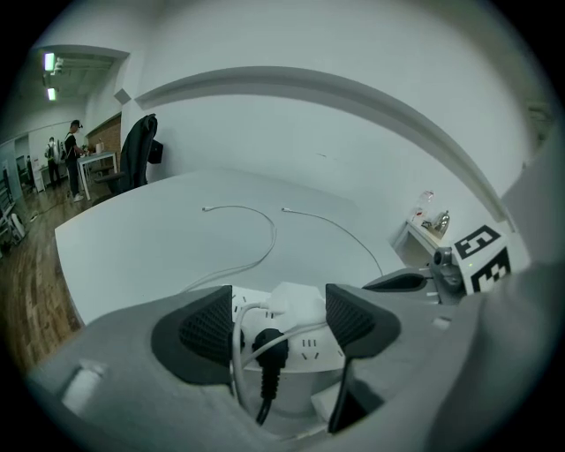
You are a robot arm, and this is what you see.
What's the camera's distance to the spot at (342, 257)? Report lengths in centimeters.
From where the picture was taken, the spot at (342, 257) is about 31.1 cm away.
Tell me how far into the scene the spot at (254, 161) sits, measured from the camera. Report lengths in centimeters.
The camera sees the spot at (254, 161) at a depth of 98.2 cm.
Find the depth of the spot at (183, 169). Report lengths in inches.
The range from the camera to the spot at (183, 169) is 45.8 in.
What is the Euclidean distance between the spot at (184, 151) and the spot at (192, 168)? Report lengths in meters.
The Euclidean distance from the spot at (184, 151) to the spot at (192, 168) measures 0.208 m.
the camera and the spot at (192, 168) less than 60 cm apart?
no
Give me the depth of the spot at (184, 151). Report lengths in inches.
Along the camera's viewing axis, the spot at (184, 151) is 41.9 in out.
